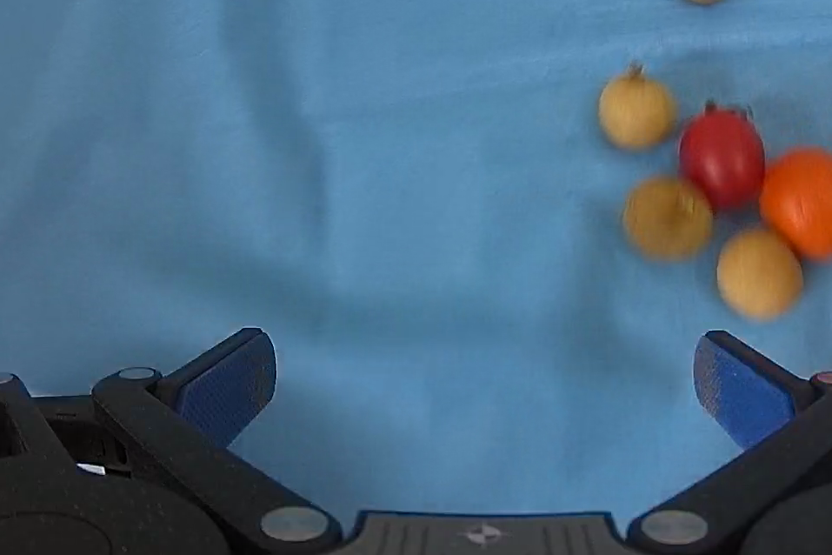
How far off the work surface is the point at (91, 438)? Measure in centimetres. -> 11.3 centimetres
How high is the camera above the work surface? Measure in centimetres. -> 20.0 centimetres
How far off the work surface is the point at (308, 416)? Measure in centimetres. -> 0.0 centimetres
